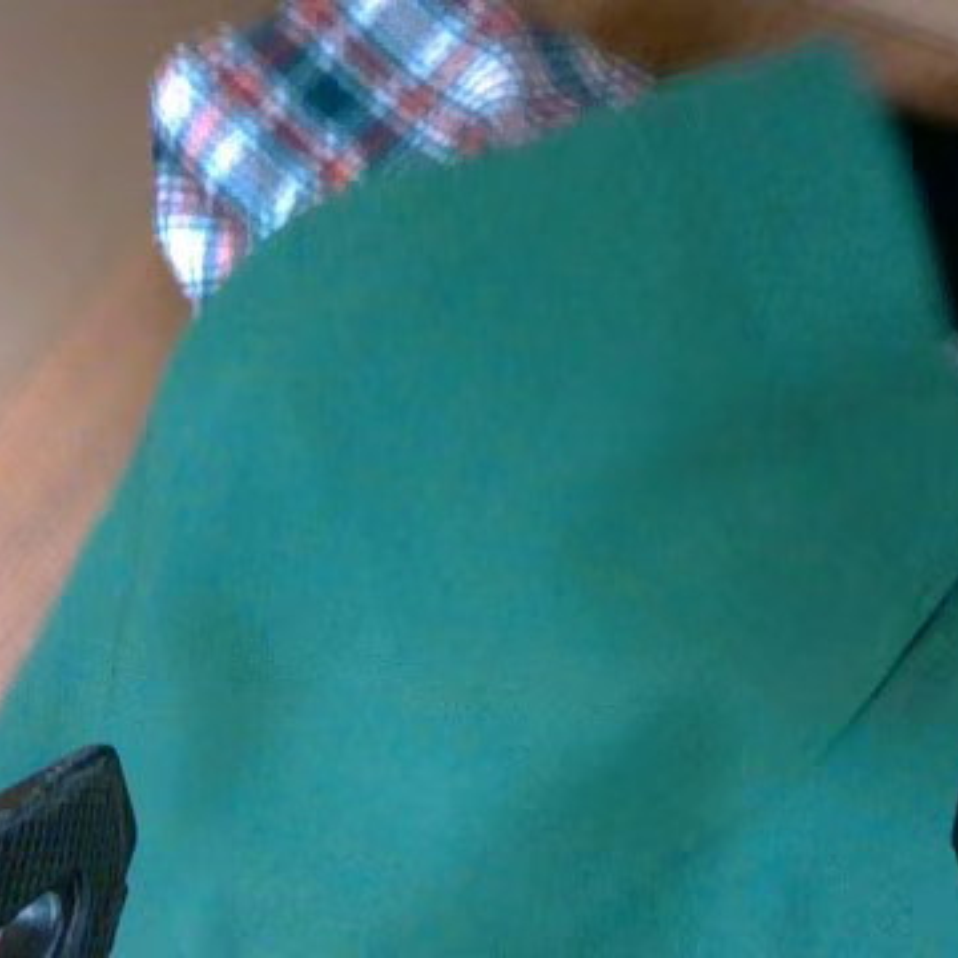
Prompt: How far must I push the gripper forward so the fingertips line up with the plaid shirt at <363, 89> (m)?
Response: Still 0.246m.

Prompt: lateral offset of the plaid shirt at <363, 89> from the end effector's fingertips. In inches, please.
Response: Around 2.7in to the left.

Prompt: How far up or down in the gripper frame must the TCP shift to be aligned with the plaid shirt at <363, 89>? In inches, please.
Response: Move the gripper 2.7in up.

